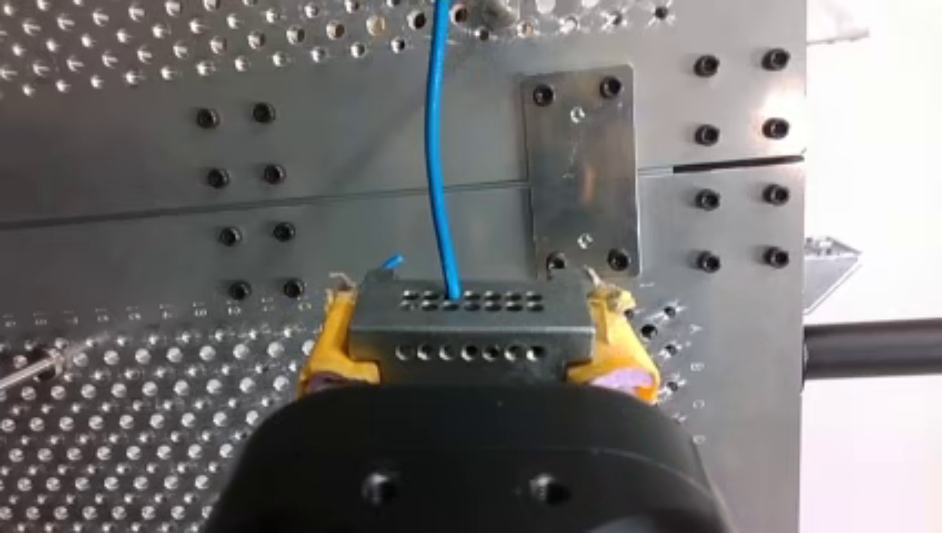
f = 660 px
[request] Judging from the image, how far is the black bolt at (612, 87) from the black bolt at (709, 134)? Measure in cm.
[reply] It's about 5.1cm.
